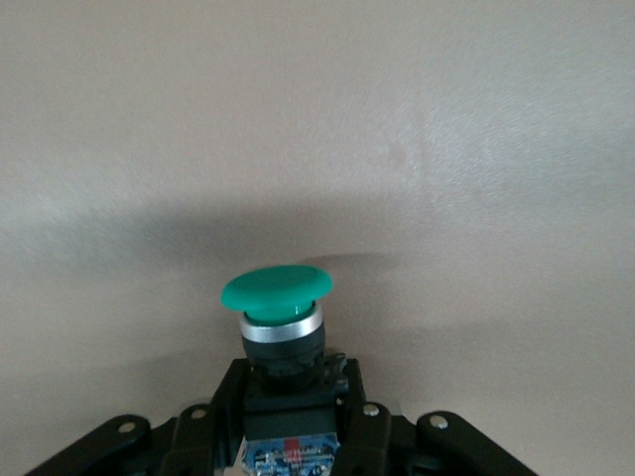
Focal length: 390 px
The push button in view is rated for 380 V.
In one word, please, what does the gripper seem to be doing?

Holding

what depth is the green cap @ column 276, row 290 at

Maybe 0.124 metres.

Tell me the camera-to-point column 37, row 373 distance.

Roughly 0.182 metres.

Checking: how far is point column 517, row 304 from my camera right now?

The camera is 0.164 metres from point column 517, row 304.

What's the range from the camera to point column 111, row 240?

Roughly 0.172 metres from the viewpoint.

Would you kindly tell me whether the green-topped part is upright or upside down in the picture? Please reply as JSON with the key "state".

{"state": "upright"}

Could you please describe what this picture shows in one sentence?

A round green push button with a silver ring and a black base sits between the black jaws of a gripper, with a blue circuit board below it and a plain, pale beige surface behind.

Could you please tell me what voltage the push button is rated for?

It's rated for 380 V.

